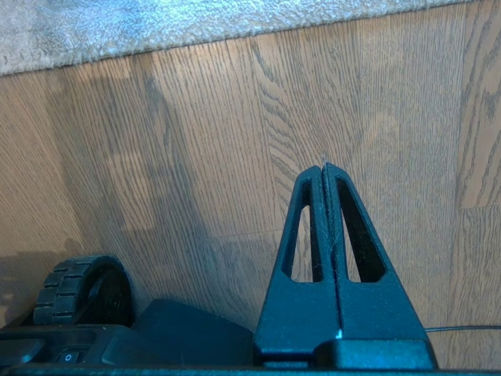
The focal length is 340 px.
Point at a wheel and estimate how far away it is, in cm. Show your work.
Position in the image: (86, 291)
Edge pixels: (41, 289), (130, 290)
Apparent span = √((130 - 41)² + (290 - 289)²) = 89 px
Real span ≈ 12.7 cm
Depth = focal length × real span / apparent span = 340 × 12.7 / 89 = 48.5 cm
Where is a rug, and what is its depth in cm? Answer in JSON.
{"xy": [23, 35], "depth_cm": 39.2}
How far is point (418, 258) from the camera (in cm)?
51.7
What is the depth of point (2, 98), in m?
0.434
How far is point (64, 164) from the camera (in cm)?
47.1
